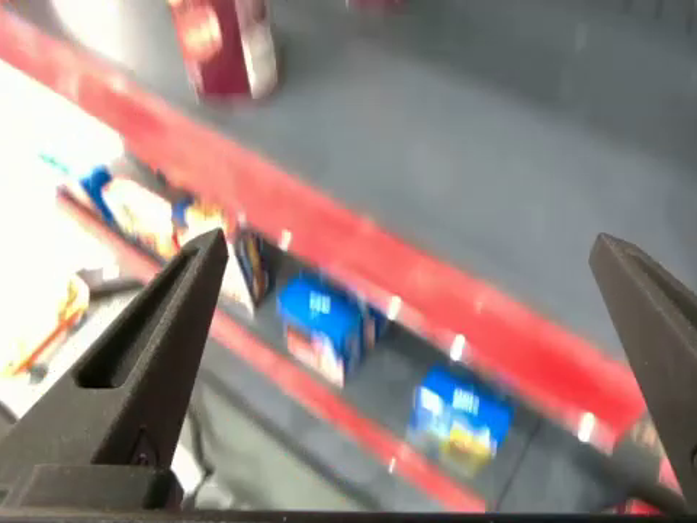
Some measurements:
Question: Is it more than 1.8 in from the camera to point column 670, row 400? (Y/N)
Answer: Y

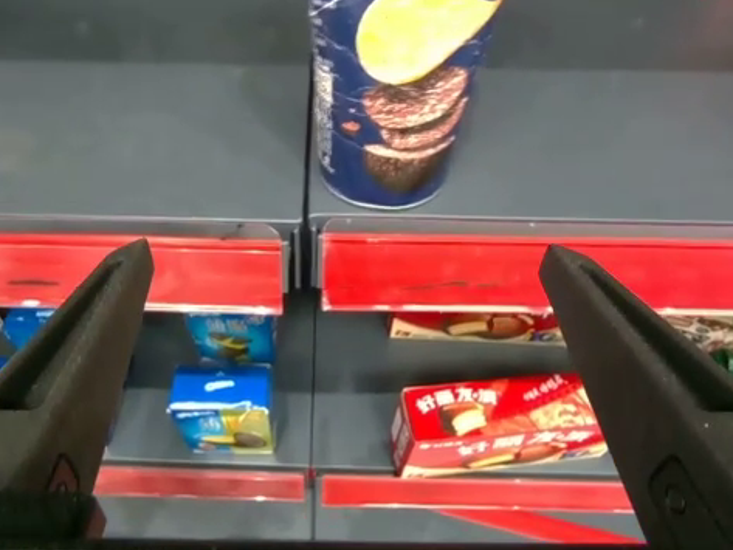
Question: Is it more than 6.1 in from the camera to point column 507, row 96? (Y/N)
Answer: Y

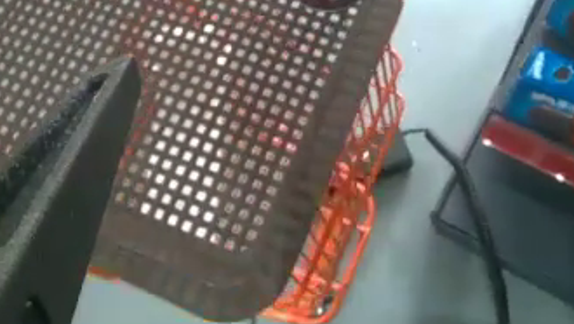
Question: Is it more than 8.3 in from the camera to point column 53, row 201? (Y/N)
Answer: N

